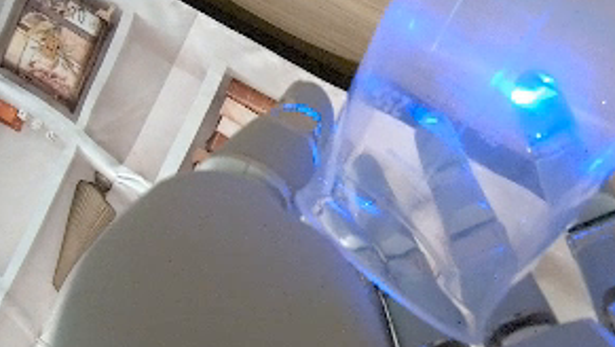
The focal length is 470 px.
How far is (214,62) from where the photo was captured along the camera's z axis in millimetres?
530

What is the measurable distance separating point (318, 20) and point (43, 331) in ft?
1.468

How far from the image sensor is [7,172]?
0.618m

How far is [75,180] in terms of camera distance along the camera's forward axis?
58.0cm

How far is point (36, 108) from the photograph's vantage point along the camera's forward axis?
0.622 metres

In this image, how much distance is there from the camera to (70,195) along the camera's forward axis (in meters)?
0.578

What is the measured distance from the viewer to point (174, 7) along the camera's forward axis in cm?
55.5

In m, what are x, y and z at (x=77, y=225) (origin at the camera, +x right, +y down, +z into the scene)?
(-0.271, 0.059, 0.558)

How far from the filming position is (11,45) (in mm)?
643

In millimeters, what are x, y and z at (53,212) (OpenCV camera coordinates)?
(-311, 47, 584)

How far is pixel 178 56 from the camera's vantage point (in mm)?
544

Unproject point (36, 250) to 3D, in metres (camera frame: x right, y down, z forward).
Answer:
(-0.333, 0.090, 0.580)

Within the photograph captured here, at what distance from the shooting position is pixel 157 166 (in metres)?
0.533

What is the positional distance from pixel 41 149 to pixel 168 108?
0.199m
